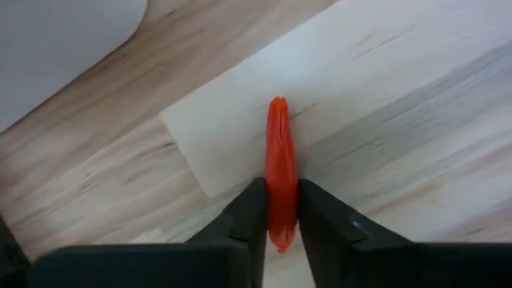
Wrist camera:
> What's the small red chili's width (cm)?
1.2
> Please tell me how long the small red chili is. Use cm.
6.2
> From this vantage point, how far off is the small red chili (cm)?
9.9
